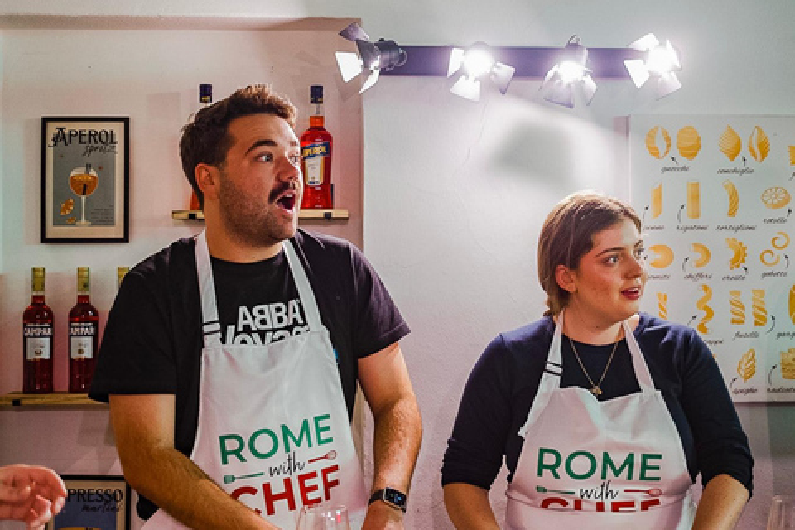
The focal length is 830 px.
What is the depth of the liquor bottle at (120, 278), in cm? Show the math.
Endpoints: (128, 266), (117, 288)
Real size ≈ 8.0 cm
Size in the image = sqrt((128 - 117)^2 + (288 - 266)^2) = 25 px
Distance = focal length * real size / size in the image = 830 * 8.0 / 25 = 265.6 cm
